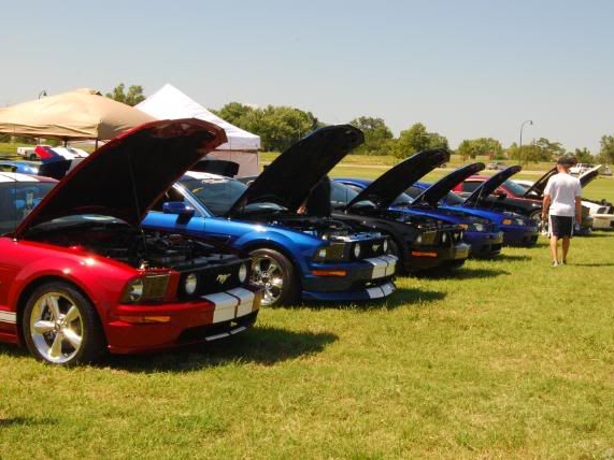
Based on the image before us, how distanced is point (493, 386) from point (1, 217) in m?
3.91

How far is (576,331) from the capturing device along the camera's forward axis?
6914mm

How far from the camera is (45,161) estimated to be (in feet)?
41.7

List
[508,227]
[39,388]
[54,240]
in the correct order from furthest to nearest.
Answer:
[508,227] → [54,240] → [39,388]

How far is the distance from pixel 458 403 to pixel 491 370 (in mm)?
939

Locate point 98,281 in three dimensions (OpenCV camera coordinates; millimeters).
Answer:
(-1407, 345, 4938)

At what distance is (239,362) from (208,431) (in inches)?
52.8

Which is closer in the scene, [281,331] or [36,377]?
[36,377]

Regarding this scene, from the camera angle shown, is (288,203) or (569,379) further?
(288,203)

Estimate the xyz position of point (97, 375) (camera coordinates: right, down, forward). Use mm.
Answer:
(-1429, 993, 4989)

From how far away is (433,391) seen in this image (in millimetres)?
4903

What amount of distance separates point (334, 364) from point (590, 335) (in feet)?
8.93

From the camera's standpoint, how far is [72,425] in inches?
161

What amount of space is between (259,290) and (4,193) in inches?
86.8

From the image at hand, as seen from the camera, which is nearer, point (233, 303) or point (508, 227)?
point (233, 303)

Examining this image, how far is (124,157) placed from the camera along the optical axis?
5.38m

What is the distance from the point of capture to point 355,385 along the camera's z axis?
4969 millimetres

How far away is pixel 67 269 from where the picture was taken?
197 inches

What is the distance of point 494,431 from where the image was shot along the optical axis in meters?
4.21

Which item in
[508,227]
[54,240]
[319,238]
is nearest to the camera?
[54,240]

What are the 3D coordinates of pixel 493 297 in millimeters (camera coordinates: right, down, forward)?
(2217, 801, 8657)

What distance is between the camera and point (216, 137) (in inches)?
227

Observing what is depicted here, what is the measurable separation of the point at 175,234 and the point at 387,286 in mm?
2498
